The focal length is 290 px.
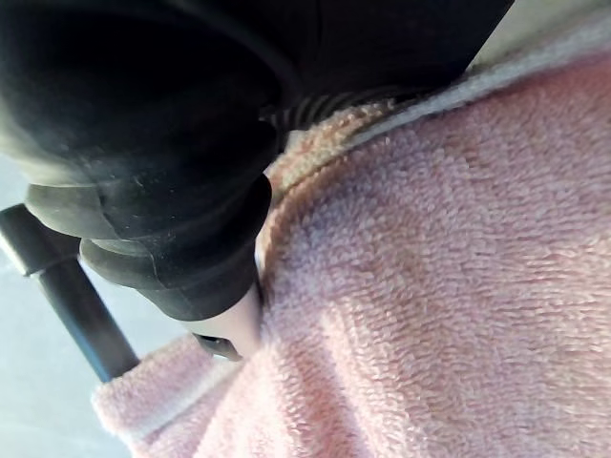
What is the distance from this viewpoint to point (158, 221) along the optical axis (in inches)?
2.37

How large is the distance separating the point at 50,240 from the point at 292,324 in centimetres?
10.8

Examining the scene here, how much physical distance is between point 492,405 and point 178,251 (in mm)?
97

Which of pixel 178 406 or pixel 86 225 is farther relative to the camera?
pixel 178 406

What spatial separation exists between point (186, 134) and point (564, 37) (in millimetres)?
134

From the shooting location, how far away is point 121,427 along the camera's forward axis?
12.6cm

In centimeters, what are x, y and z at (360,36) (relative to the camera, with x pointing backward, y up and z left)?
(-6.4, 4.6, -1.4)

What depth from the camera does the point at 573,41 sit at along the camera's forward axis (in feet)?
0.318

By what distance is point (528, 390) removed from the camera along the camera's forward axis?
0.272ft

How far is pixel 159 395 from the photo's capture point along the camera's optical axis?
114 mm

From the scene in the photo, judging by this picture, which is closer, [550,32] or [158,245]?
[158,245]

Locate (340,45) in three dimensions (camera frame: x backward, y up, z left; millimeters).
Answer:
(-65, 44, -10)

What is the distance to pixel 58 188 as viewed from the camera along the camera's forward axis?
2.39 inches

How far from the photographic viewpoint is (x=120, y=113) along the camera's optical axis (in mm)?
41

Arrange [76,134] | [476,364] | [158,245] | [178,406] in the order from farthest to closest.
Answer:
[178,406] → [476,364] → [158,245] → [76,134]

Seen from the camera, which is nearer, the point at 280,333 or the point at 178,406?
the point at 280,333

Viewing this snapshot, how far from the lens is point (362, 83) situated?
86 millimetres

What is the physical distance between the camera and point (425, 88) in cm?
8.6

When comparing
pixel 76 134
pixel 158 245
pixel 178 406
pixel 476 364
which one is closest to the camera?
pixel 76 134

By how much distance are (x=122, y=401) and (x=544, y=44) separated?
0.205 m

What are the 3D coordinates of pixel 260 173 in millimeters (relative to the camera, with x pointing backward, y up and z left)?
(-66, 15, 8)

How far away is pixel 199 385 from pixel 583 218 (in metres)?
0.135

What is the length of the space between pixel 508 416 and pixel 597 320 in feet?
0.121
